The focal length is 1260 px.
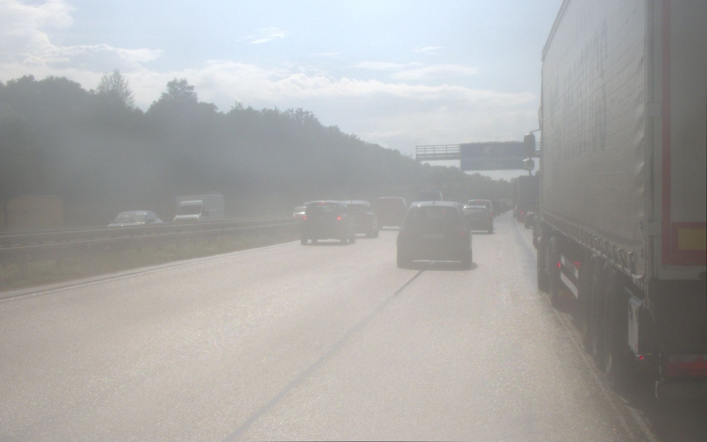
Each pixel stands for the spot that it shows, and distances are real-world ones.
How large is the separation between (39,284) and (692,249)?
1747 centimetres

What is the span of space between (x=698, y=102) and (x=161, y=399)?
15.5 feet

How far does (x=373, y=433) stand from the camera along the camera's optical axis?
8.28 metres

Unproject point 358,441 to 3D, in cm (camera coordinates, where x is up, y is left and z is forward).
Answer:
(-142, -5, 802)

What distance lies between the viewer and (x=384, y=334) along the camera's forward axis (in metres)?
14.5

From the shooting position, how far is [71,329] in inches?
586

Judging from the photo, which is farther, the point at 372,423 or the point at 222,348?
the point at 222,348

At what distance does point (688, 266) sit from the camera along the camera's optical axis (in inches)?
279

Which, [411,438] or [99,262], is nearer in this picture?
[411,438]

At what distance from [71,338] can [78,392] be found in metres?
4.38

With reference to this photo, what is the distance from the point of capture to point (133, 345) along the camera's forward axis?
13518 millimetres

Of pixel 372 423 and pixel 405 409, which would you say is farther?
pixel 405 409

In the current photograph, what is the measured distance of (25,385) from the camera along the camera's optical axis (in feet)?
34.0

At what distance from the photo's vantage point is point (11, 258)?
73.8 ft

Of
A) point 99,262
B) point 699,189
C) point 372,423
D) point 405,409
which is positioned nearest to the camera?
point 699,189

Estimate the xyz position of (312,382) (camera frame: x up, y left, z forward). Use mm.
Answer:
(-1394, 323, 10663)

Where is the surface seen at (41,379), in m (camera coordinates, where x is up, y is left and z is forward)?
(-1.38, 2.64, 10.75)

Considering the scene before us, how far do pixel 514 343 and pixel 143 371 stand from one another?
419 cm

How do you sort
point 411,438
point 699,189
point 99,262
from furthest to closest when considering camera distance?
point 99,262
point 411,438
point 699,189

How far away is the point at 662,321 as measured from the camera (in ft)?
23.1

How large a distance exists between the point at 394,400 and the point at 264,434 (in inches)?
75.5

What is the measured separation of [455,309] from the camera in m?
17.5

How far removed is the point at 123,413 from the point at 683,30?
188 inches
